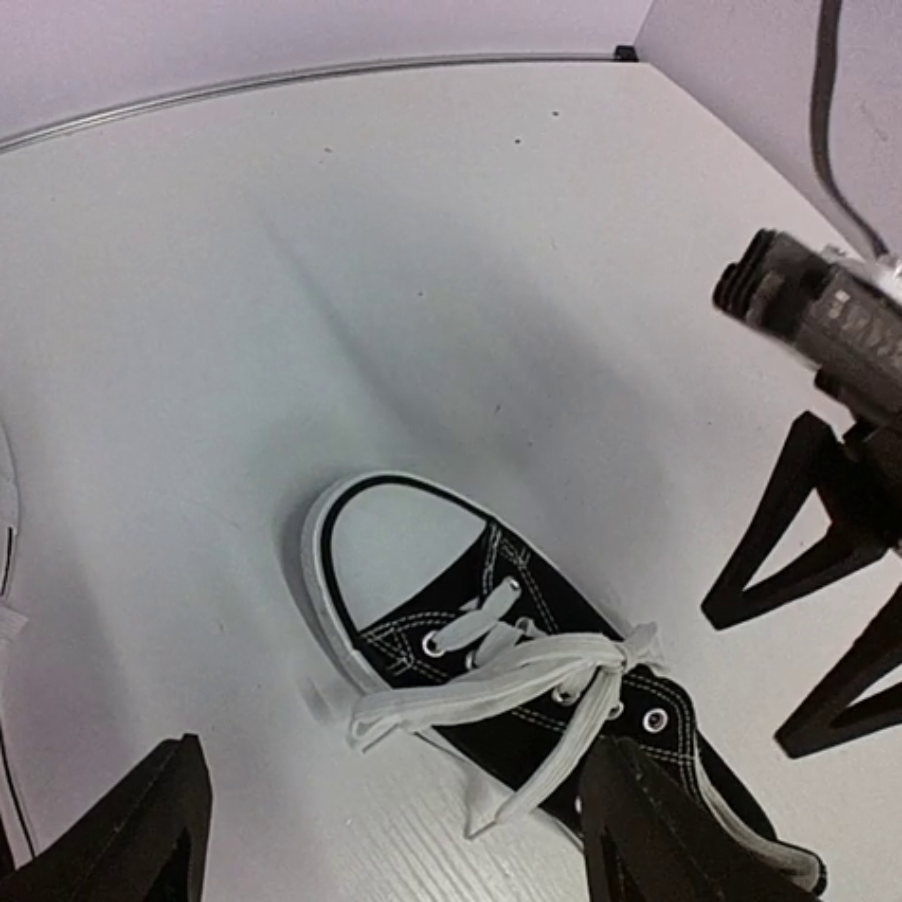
**Question:** How far would my fingertips travel in a straight line to get to the shoe at (472,649)? Give it in m. Digits only.
**Answer:** 0.128

